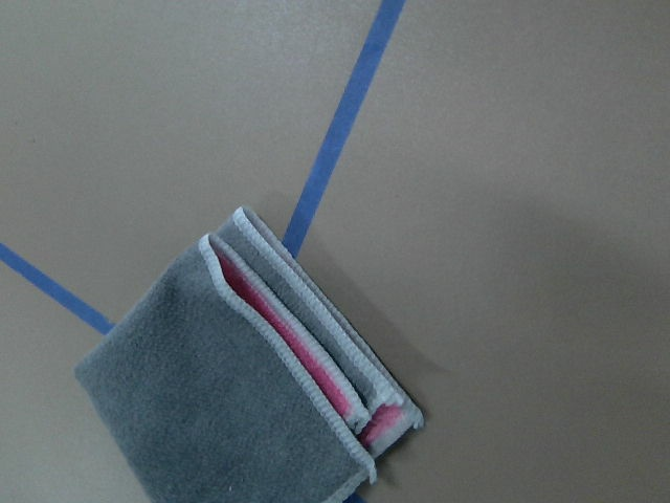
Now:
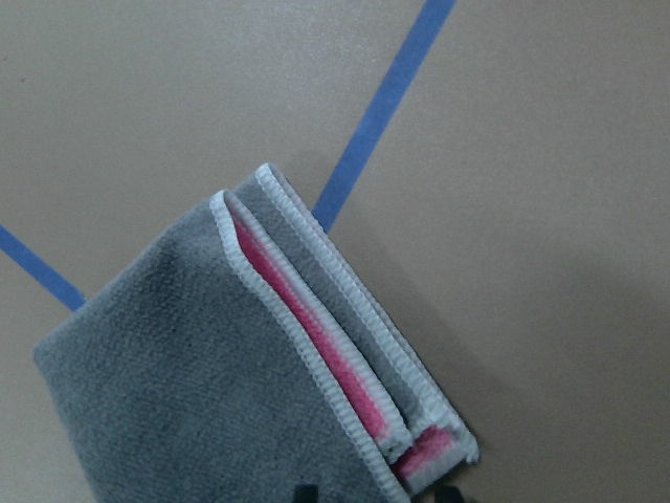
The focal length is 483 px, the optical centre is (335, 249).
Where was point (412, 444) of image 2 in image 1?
[371, 419]
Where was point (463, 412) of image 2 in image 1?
[409, 390]
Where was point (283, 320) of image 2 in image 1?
[265, 332]
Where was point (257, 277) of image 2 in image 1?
[240, 301]
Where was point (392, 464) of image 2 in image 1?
[357, 434]
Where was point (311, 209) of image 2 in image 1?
[281, 239]
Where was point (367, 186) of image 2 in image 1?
[323, 218]
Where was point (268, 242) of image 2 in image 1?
[248, 271]
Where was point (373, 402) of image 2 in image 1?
[339, 389]
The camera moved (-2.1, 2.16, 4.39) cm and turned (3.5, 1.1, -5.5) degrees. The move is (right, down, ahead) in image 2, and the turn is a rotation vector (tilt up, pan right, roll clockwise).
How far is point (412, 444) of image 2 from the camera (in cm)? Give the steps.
In image 1: (371, 419)
Lens distortion: small
Without the rotation = (371, 419) rotated by (-3.5, -1.1, 5.5) degrees = (344, 455)
Disparity in x = 344 - 412 = -68 px
Pixels from centre = 344 - 335 = 9 px
Depth = (focal length * move right - pixels from centre * move ahead) / disparity = (483 * (-2.1) - 9 * 4.39) / (-68) = (-1014.3 - 39.51) / (-68) = -1053.81 / (-68) = 15.5 cm
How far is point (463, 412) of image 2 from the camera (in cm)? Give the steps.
In image 1: (409, 390)
Lens distortion: small
Without the rotation = (409, 390) rotated by (-3.5, -1.1, 5.5) degrees = (385, 428)
Disparity in x = 385 - 463 = -78 px
Pixels from centre = 385 - 335 = 50 px
Depth = (focal length * move right - pixels from centre * move ahead) / disparity = (483 * (-2.1) - 50 * 4.39) / (-78) = (-1014.3 - 219.5) / (-78) = -1233.8 / (-78) = 15.8 cm
